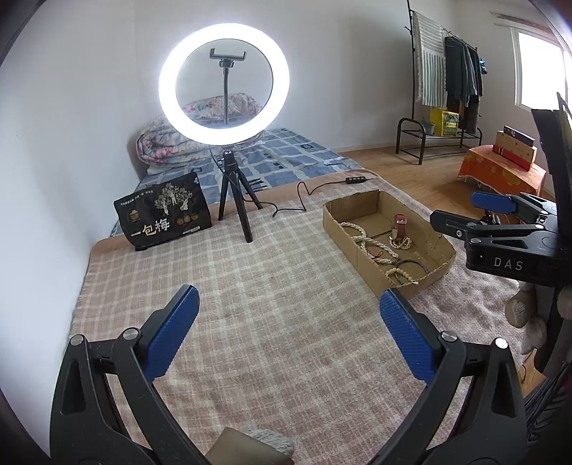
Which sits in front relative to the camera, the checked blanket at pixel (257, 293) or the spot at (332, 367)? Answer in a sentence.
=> That would be the spot at (332, 367).
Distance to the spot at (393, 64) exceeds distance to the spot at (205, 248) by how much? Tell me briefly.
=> 105.8 centimeters, approximately.
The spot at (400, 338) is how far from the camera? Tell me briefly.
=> 7.7 centimeters, roughly.
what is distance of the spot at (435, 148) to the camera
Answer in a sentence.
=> It's 194.9 centimeters away.
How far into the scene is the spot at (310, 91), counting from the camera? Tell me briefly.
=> Depth: 151.1 centimeters.
